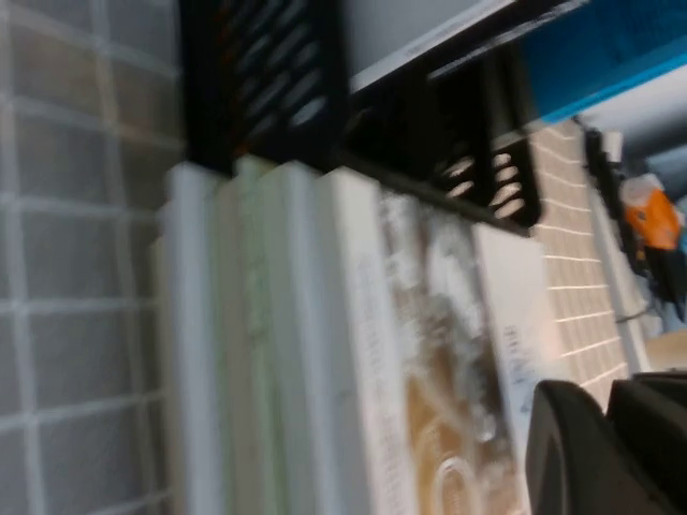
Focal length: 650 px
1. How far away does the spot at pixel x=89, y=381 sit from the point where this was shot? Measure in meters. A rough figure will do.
0.26m.
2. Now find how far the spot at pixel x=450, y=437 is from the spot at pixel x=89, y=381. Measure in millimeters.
157mm.
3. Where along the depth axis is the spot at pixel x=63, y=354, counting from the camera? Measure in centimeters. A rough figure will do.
26cm.
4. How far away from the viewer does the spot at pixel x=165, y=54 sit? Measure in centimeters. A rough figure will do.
35cm.
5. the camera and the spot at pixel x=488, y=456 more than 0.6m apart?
No.
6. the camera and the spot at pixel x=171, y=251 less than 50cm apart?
Yes.
